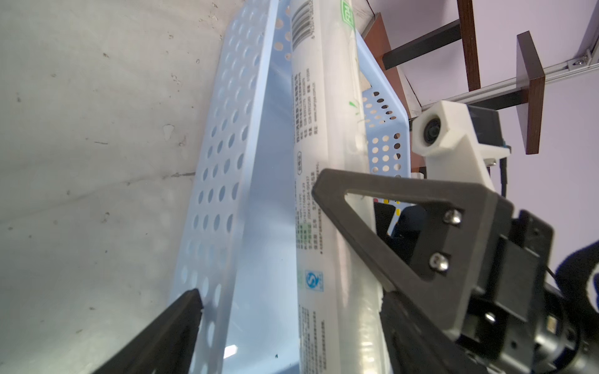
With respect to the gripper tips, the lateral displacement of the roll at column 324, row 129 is 1.7 centimetres right.
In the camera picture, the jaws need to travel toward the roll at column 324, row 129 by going up.
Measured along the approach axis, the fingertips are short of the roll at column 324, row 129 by 5.8 centimetres.
